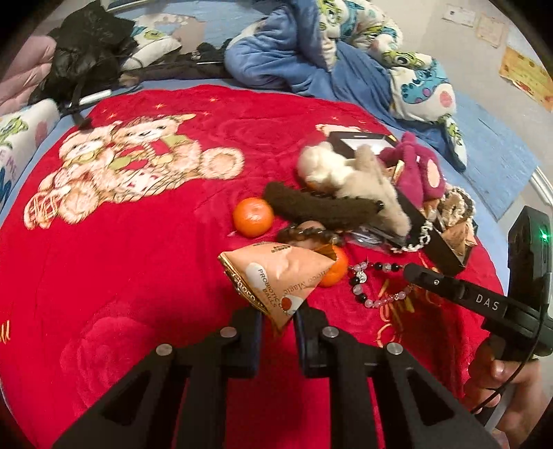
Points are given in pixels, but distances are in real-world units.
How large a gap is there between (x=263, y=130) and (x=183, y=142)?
15.5cm

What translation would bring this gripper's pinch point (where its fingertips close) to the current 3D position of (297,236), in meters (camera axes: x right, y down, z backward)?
(0.018, -0.034, -0.057)

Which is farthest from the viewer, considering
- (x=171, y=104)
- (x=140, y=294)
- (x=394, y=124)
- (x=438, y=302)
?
(x=394, y=124)

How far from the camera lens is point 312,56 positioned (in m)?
0.582

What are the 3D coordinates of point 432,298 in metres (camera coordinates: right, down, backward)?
(0.194, 0.078, -0.203)

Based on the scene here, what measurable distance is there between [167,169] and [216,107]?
270 mm

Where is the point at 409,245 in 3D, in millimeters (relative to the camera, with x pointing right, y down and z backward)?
(158, 11, -218)

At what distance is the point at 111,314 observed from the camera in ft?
0.397

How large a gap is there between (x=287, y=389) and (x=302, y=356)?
0.292 ft

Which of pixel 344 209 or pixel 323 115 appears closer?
pixel 344 209

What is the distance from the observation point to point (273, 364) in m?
0.138

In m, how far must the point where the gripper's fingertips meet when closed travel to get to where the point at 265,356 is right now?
0.057

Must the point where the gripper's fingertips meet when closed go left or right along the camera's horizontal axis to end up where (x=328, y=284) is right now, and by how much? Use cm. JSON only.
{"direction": "right", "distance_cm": 4.6}

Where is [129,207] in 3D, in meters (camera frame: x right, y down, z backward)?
(-0.159, -0.031, -0.186)

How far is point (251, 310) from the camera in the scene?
0.095 metres

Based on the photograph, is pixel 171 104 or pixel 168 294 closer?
pixel 168 294

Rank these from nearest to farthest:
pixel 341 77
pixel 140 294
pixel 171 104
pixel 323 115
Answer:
pixel 140 294
pixel 171 104
pixel 323 115
pixel 341 77

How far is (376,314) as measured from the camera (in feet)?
0.610

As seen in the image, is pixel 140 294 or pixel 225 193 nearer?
pixel 140 294

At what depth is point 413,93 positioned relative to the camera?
1.985 feet

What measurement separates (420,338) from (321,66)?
90.0 cm

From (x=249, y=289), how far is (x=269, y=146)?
29.3 centimetres

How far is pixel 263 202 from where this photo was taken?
21.0cm

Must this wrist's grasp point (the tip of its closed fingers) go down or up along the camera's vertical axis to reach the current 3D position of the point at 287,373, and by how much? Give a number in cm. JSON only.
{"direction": "down", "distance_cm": 6.8}

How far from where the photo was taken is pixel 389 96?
687 millimetres

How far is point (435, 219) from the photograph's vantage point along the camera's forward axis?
0.896ft

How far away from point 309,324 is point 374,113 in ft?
3.020
